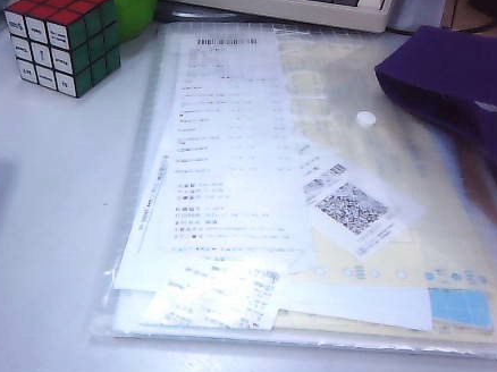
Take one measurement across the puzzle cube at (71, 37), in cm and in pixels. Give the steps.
Actual size ≈ 7.9 cm
Edges: (15, 53), (116, 26)
Apparent size = √((116 − 15)² + (53 − 26)²) = 105 px
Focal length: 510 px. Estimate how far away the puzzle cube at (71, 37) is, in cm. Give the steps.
Distance from the camera = focal length × actual size / apparent size = 510 × 7.9 / 105 = 38.4 cm
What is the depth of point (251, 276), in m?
0.25
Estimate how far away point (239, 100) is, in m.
0.36
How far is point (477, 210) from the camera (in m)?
0.28
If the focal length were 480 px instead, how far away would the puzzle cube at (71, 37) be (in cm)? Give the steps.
Distance from the camera = focal length × actual size / apparent size = 480 × 7.9 / 105 = 36.1 cm
